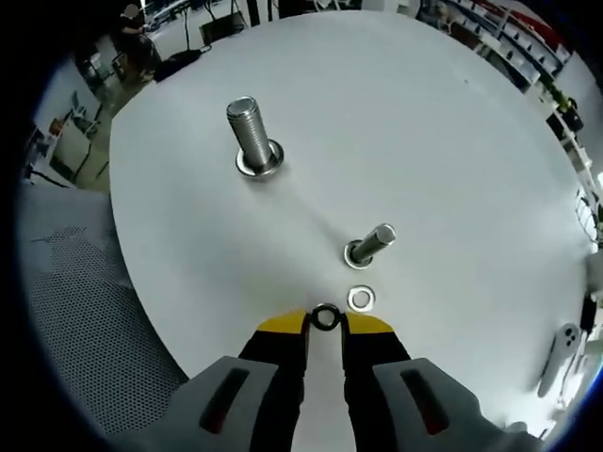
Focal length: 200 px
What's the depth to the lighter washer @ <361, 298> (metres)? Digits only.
0.126
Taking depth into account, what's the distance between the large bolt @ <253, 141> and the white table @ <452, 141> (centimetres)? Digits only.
20.8
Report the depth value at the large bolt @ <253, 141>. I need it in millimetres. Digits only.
113
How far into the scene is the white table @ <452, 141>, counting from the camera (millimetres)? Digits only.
174
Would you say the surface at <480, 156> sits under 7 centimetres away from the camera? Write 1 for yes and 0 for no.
0
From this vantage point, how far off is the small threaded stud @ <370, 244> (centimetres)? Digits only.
8.8
